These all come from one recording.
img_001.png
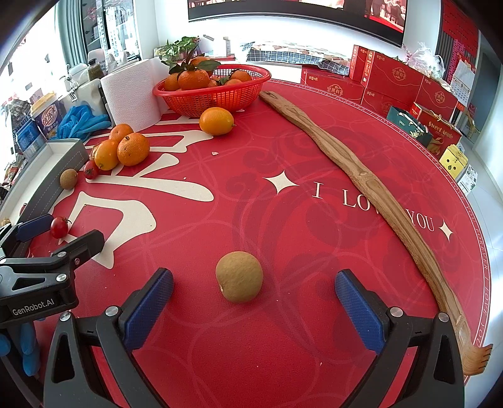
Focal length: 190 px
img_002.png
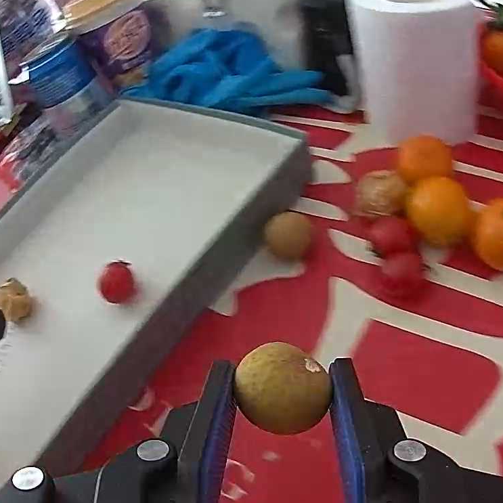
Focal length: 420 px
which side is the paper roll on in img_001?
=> left
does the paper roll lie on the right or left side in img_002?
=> right
